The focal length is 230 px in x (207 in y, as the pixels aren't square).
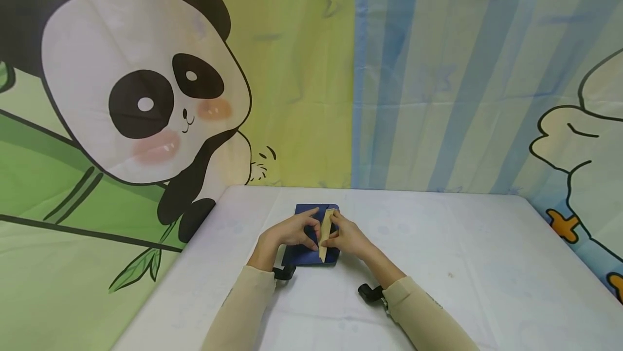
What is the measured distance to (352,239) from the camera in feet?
1.67

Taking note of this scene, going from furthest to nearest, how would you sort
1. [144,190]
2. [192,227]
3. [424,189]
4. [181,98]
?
[424,189] > [192,227] > [181,98] > [144,190]

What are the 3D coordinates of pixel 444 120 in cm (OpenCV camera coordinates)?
(34.4, -16.3, 60.2)

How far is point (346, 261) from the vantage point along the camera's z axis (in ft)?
1.88

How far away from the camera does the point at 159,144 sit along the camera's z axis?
48.1cm

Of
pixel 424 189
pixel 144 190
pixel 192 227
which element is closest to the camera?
pixel 144 190

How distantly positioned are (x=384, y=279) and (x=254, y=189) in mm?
552

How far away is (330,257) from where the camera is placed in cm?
57.3

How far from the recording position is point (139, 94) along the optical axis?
0.44m

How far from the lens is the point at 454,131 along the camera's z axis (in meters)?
0.62

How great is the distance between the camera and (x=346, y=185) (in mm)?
792

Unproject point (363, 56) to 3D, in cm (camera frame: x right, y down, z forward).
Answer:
(11.3, -30.3, 51.9)

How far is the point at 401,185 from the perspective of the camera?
0.77 metres

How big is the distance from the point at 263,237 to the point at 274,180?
13.68 inches

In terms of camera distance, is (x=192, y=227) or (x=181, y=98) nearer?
(x=181, y=98)

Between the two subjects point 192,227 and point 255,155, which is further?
point 255,155

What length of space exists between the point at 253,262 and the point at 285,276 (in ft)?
0.28

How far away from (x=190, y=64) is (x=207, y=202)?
0.42 meters

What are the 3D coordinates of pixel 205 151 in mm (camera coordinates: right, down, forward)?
(-324, -82, 679)

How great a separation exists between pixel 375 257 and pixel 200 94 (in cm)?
62.4

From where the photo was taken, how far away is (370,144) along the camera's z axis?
670 mm

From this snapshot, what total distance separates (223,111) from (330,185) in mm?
430

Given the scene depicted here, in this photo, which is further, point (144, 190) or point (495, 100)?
point (495, 100)
